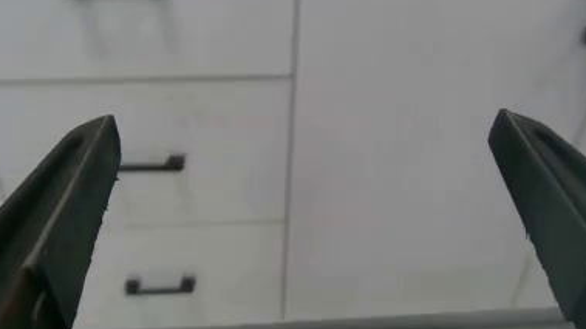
Point 503,328 appears at a camera distance of 40.4 inches.
Relative to the camera, point 357,0 sits at a depth of 22.5 inches.
Weighing point 181,266 against point 254,144 for camera distance, the nearer is point 254,144.
From the look of it, point 235,33 is 22.6 inches from the camera.
The camera sees point 391,65 at a depth of 24.5 inches.
The camera sees point 248,65 at a depth of 23.6 inches.
Straight-line distance, point 248,65 to point 357,0: 5.7 inches.
Point 235,33 lies at a distance from point 181,266 of about 14.7 inches.
